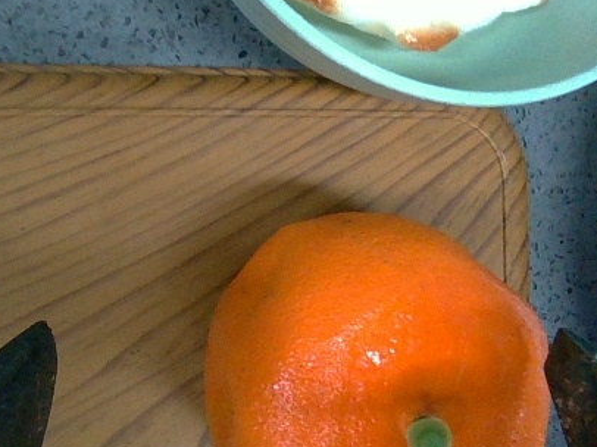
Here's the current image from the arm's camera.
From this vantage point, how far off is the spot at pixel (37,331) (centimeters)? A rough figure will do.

9 cm

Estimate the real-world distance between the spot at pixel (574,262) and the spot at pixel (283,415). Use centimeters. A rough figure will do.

14 cm

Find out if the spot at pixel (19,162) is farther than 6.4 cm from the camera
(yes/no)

yes

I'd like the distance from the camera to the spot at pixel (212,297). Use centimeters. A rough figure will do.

15 cm

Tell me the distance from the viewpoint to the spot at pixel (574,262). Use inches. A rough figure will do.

8 in

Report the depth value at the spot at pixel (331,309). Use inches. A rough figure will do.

4 in

